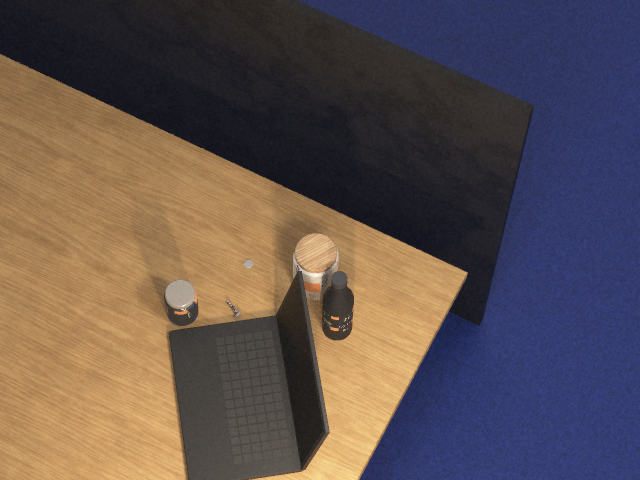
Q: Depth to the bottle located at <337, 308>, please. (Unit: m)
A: Approximately 3.27 m.
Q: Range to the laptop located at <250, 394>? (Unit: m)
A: 3.34 m or so.
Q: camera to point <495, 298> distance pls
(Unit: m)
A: Its depth is about 4.13 m.
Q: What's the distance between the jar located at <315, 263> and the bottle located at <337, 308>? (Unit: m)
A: Just about 0.11 m.
